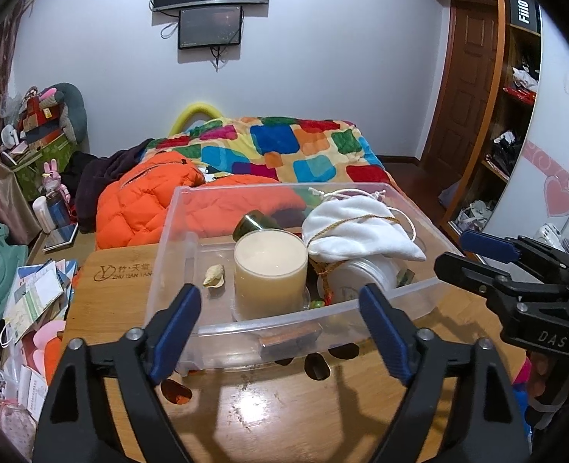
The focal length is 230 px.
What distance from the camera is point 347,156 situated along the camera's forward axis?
713 millimetres

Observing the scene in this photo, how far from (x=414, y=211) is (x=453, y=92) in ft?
7.294

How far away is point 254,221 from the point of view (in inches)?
8.80

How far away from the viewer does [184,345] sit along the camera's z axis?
3.27 inches

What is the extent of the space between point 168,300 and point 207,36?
1528mm

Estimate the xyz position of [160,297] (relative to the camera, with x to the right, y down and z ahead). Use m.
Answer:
(-0.074, 0.040, 0.122)

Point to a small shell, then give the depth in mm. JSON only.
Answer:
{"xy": [215, 280], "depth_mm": 211}

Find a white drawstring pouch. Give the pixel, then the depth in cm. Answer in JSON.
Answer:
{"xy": [356, 229], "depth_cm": 17.6}

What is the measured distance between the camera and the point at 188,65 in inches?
44.40

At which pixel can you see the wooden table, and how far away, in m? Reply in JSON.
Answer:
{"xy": [280, 403], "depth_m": 0.137}

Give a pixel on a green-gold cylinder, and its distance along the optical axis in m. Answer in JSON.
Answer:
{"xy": [252, 222], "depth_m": 0.223}

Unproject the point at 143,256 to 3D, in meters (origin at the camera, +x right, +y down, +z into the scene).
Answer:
(-0.166, 0.031, 0.239)

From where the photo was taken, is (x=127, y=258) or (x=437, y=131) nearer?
(x=127, y=258)

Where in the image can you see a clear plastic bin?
(175,244)

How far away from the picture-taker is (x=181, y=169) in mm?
362

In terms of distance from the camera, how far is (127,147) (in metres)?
1.341

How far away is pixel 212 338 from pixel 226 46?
162.5 cm

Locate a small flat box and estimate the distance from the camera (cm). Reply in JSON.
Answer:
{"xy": [289, 338], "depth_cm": 13.3}

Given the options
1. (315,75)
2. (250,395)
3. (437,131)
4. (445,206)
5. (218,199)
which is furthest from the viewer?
(437,131)

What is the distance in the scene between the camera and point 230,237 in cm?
26.7

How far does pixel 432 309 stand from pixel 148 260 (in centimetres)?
32.3

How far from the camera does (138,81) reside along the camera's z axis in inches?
41.91

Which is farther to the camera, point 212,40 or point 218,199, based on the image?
point 212,40
